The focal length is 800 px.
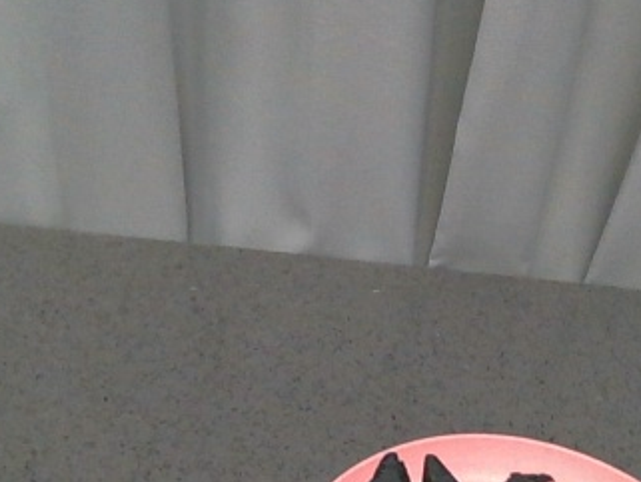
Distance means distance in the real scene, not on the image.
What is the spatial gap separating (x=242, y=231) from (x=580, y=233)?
27.6cm

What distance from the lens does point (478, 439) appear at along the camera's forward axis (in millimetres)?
437

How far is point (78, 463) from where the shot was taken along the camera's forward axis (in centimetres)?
45.1

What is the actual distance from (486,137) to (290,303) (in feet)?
0.62

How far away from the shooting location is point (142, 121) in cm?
63.5

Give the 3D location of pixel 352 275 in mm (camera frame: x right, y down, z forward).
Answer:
(26, 28, 645)

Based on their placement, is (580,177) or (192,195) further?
(192,195)

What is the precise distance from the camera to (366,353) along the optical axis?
0.55 metres

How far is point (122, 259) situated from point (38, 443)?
0.21 m

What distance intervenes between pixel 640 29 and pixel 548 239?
16.9 cm

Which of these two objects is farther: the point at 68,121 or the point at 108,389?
the point at 68,121

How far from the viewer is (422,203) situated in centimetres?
65.0

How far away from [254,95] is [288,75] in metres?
0.03

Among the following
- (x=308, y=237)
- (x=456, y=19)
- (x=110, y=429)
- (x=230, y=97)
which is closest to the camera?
(x=110, y=429)

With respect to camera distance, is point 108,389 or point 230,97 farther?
point 230,97

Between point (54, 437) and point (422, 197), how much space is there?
0.34 meters

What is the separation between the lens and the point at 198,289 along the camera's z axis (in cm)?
61.7

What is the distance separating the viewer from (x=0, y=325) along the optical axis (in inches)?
22.34

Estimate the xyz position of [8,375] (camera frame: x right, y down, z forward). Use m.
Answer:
(-0.206, 0.088, 0.519)

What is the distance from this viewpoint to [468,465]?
43.1 cm

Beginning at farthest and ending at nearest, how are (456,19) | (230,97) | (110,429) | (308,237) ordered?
1. (308,237)
2. (230,97)
3. (456,19)
4. (110,429)

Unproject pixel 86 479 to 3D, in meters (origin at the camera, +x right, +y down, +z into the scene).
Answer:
(-0.133, 0.134, 0.440)

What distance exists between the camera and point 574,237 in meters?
0.64
